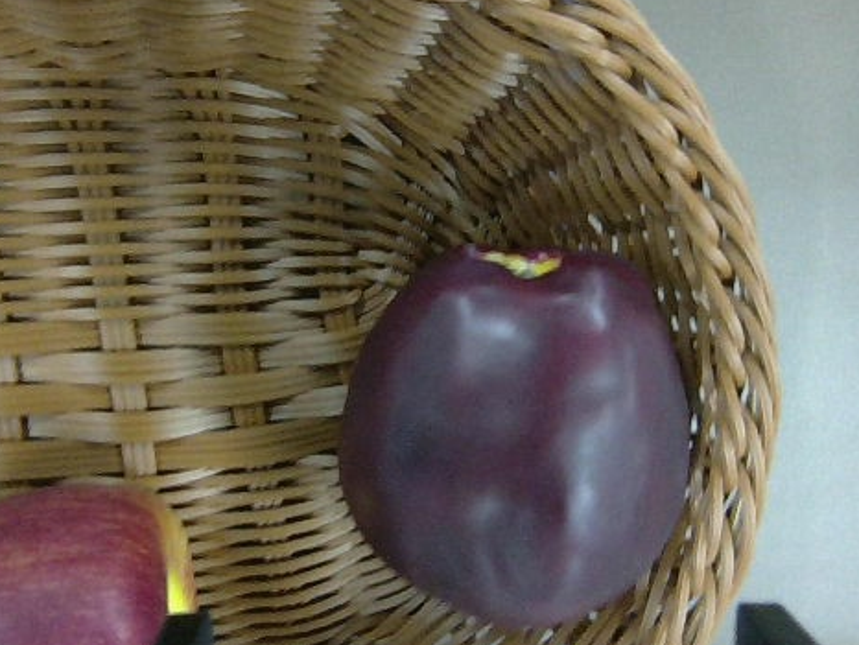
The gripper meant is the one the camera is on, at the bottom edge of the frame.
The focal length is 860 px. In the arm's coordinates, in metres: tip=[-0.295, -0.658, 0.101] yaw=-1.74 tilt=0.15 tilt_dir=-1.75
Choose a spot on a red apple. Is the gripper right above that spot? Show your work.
Red apple: at (6, 621)
Where the gripper would land: (439, 566)
Gap right in the picture ≈ -0.091 m
Gap up in the picture ≈ -0.004 m
Picture right, in the arm's axes = (cos(yaw), sin(yaw)) = (cos(-1.74), sin(-1.74)) = (-0.168, -0.986)
Picture up, in the arm's axes = (-sin(yaw), cos(yaw)) = (0.986, -0.168)
Move = gap right × picture right + gap up × picture up = -0.091 × (-0.168, -0.986) + (-0.004) × (0.986, -0.168) = (0.011, 0.090) m
New position = tip + move = (-0.295, -0.658) + (0.011, 0.090) = (-0.284, -0.568) m
Length of the move = √(0.011² + 0.090²) = 0.091 m
Lined up (within 0.02 m)? 0.091 ≥ 0.02, so no
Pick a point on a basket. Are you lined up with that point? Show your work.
Basket: at (150, 129)
Where the gripper would land: (439, 566)
Gap right in the picture ≈ -0.063 m
Gap up in the picture ≈ 0.101 m
Picture right, in the arm's axes = (cos(yaw), sin(yaw)) = (cos(-1.74), sin(-1.74)) = (-0.168, -0.986)
Picture up, in the arm's axes = (-sin(yaw), cos(yaw)) = (0.986, -0.168)
Move = gap right × picture right + gap up × picture up = -0.063 × (-0.168, -0.986) + 0.101 × (0.986, -0.168) = (0.110, 0.045) m
New position = tip + move = (-0.295, -0.658) + (0.110, 0.045) = (-0.185, -0.613) m
Length of the move = √(0.110² + 0.045²) = 0.119 m
Lined up (within 0.02 m)? 0.119 ≥ 0.02, so no
